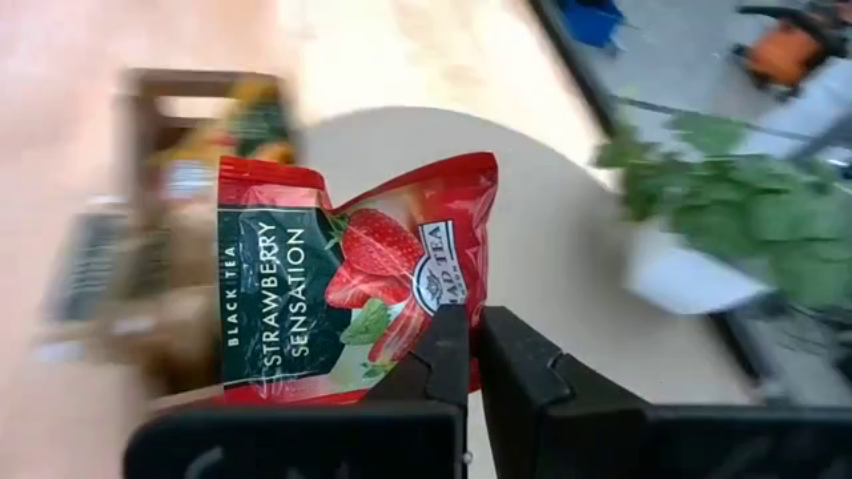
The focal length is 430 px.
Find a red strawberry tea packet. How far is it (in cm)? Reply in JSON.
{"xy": [341, 274], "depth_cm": 10.7}
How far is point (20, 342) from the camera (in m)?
0.186
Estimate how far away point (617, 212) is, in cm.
38.2
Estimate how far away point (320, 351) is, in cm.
10.4
